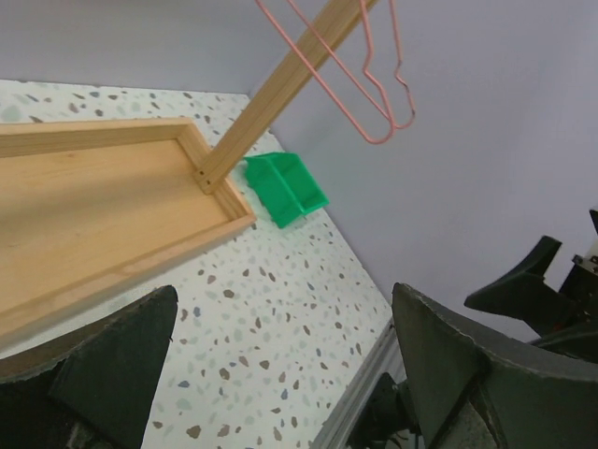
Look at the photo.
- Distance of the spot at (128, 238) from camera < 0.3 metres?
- No.
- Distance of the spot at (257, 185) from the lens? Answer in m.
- It's about 0.791 metres away.
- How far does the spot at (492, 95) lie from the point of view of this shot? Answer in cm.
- I'd estimate 72.4 centimetres.
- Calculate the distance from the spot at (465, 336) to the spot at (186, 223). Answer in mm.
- I'd say 578 millimetres.
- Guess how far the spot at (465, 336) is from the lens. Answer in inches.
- Maybe 3.5 inches.
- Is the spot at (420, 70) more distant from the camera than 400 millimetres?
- Yes.
